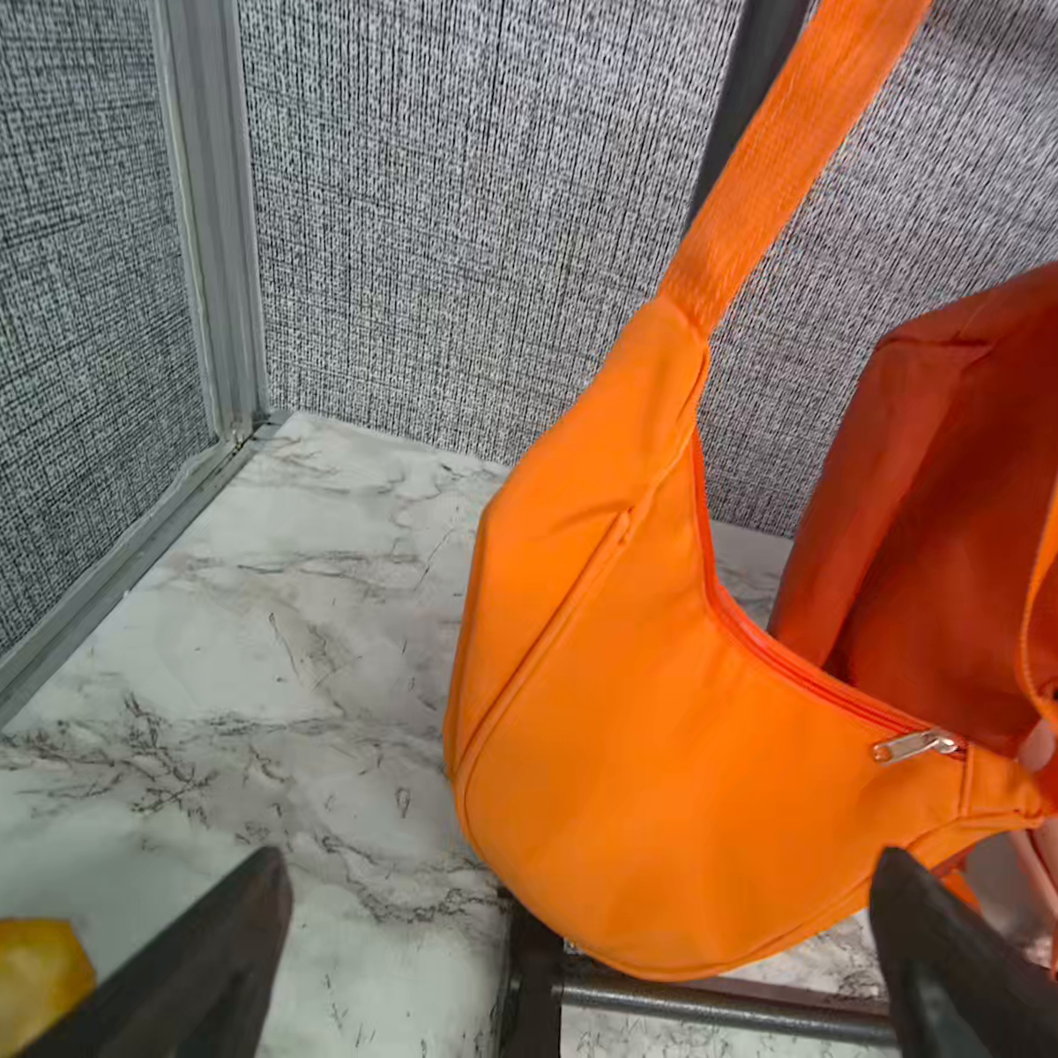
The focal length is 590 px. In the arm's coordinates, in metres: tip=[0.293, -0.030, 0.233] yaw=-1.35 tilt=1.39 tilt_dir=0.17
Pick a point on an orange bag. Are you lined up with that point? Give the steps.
Orange bag: at (681, 802)
Going straight down, the gripper lands: below the picture
Offset right in the picture ~ 0.085 m
Offset up in the picture ~ 0.095 m
Picture right, in the arm's axes = (cos(yaw), sin(yaw)) = (cos(-1.35), sin(-1.35)) = (0.219, -0.976)
Picture up, in the arm's axes = (-sin(yaw), cos(yaw)) = (0.976, 0.219)
Move = offset right * picture right + offset up * picture up = 0.085 * (0.219, -0.976) + 0.095 * (0.976, 0.219) = (0.111, -0.062) m
New position = tip + move = (0.293, -0.030) + (0.111, -0.062) = (0.404, -0.092) m
Distance to move = sqrt(0.111**2 + (-0.062)**2) = 0.127 m
Lined up (within 0.02 m)? 0.127 >= 0.02, so no
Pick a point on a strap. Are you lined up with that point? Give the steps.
Strap: at (858, 34)
Going straight down, the gripper lands: below the picture
Offset right in the picture ~ 0.033 m
Offset up in the picture ~ 0.111 m
Picture right, in the arm's axes = (cos(yaw), sin(yaw)) = (cos(-1.35), sin(-1.35)) = (0.219, -0.976)
Picture up, in the arm's axes = (-sin(yaw), cos(yaw)) = (0.976, 0.219)
Move = offset right * picture right + offset up * picture up = 0.033 * (0.219, -0.976) + 0.111 * (0.976, 0.219) = (0.116, -0.008) m
New position = tip + move = (0.293, -0.030) + (0.116, -0.008) = (0.409, -0.038) m
Distance to move = sqrt(0.116**2 + (-0.008)**2) = 0.116 m
Lined up (within 0.02 m)? 0.116 >= 0.02, so no
